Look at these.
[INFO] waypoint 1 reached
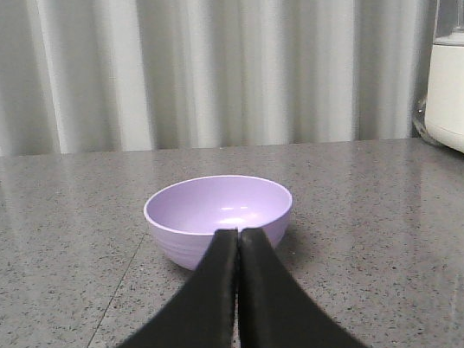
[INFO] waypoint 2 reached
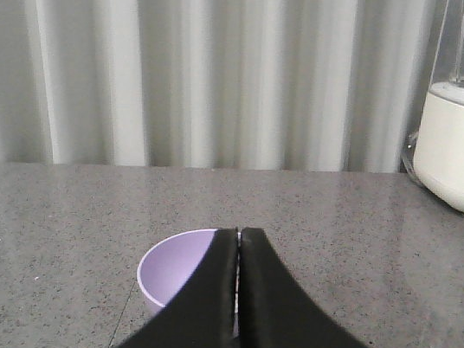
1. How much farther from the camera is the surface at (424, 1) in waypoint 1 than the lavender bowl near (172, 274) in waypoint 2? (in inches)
9.5
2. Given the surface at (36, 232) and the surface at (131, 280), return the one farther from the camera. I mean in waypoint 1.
surface at (36, 232)
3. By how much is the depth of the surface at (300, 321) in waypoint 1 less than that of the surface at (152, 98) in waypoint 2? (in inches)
27.3
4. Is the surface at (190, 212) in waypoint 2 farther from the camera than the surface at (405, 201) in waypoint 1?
Yes.
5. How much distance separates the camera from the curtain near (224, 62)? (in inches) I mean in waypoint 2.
29.2
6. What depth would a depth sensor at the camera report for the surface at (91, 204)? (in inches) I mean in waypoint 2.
25.5
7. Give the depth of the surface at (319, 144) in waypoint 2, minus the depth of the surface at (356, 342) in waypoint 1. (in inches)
28.6
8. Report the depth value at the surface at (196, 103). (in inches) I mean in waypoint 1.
30.1
